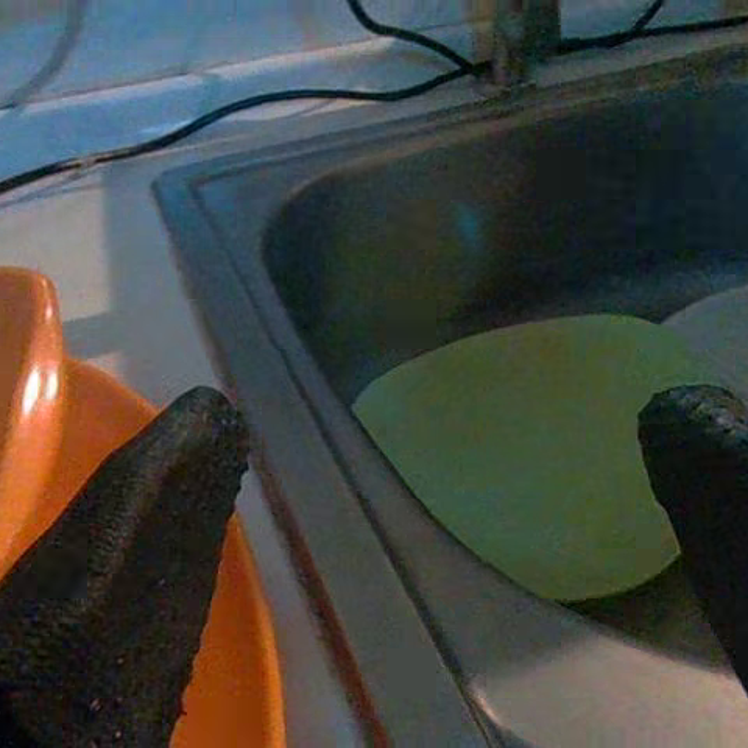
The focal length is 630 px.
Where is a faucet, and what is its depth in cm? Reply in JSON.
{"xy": [527, 24], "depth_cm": 39.3}
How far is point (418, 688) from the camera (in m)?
0.127
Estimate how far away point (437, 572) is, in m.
0.151
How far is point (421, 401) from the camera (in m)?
0.416
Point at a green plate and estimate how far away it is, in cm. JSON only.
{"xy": [491, 396], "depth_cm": 41.6}
